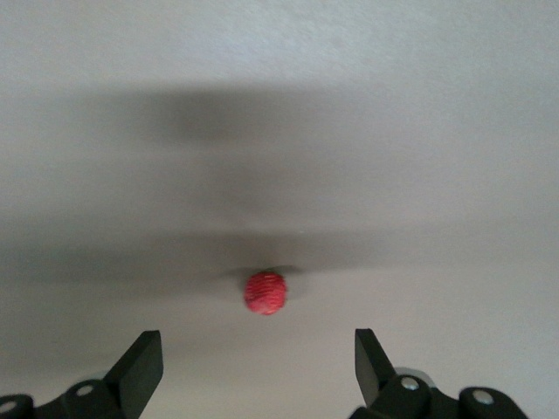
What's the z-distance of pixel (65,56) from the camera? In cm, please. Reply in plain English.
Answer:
From where the picture was taken, pixel (65,56) is about 19.2 centimetres away.
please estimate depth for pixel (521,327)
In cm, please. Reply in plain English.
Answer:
Pixel (521,327) has a depth from the camera of 28.0 centimetres.
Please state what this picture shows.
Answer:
The picture shows a small, rounded red object resembling a strawberry or raspberry on a pale surface, with two dark gripper fingers at the lower edge.
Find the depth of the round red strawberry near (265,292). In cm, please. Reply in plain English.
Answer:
Relative to the camera, the round red strawberry near (265,292) sits at a depth of 22.8 centimetres.
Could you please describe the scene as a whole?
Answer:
A plain, pale surface fills the view, with soft, blurred shadows falling across its middle. A single red, textured, berry-like object rests near the centre. Two black gripper fingers reach in from the lower left and lower right.
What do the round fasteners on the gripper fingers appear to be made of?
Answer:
They appear to be made of metal.
